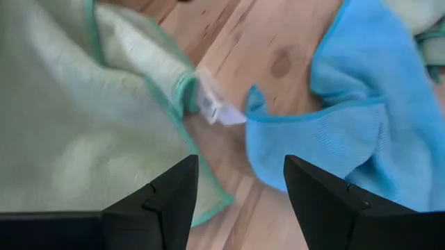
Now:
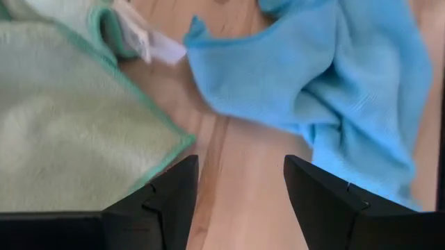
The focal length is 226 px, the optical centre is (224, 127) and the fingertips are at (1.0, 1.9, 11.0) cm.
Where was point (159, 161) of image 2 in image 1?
[199, 216]
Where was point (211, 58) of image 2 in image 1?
[266, 131]
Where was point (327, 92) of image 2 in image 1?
[364, 182]
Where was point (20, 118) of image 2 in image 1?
[88, 151]
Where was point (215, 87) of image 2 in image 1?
[263, 156]
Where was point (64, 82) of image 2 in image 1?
[135, 126]
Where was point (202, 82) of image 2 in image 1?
[252, 149]
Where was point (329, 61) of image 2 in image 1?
[369, 155]
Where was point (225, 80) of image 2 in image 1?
[273, 153]
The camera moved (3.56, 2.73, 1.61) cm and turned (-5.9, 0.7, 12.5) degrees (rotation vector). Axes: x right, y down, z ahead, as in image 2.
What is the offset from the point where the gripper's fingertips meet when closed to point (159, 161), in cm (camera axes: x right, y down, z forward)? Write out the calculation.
In image 1: (199, 216)
Lens distortion: small
Corrected for the turn = (199, 216) rotated by (5.9, -0.7, -12.5) degrees = (214, 194)
Parallax in x = 214 - 159 = 55 px
Pixels from centre = 214 - 224 = -10 px
Depth = (focal length * move right - pixels from centre * move ahead) / parallax = (226 * 3.56 - (-10) * 1.61) / 55 = (804.56 - (-16.1)) / 55 = 820.66 / 55 = 14.9 cm
Right of the camera = (x - centre x) * depth / focal length = (159 - 224) * 14.9 / 226 = -4.3 cm
Down from the camera = (y - centre y) * depth / focal length = (161 - 127) * 14.9 / 226 = 2.2 cm
Offset = (right, down, depth) - fingertips = (-4.3, 2.2, 14.9) - (1.0, 1.9, 11.0) = (-5.3, 0.3, 3.9) cm
Between the fingers? no
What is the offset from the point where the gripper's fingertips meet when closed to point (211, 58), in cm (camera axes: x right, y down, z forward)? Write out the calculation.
In image 1: (266, 131)
Lens distortion: small
Corrected for the turn = (266, 131) rotated by (5.9, -0.7, -12.5) degrees = (261, 99)
Parallax in x = 261 - 211 = 50 px
Pixels from centre = 261 - 224 = 37 px
Depth = (focal length * move right - pixels from centre * move ahead) / parallax = (226 * 3.56 - 37 * 1.61) / 50 = (804.56 - 59.57) / 50 = 744.99 / 50 = 14.9 cm
Right of the camera = (x - centre x) * depth / focal length = (211 - 224) * 14.9 / 226 = -0.9 cm
Down from the camera = (y - centre y) * depth / focal length = (58 - 127) * 14.9 / 226 = -4.5 cm
Offset = (right, down, depth) - fingertips = (-0.9, -4.5, 14.9) - (1.0, 1.9, 11.0) = (-1.9, -6.4, 3.9) cm
Between the fingers? no
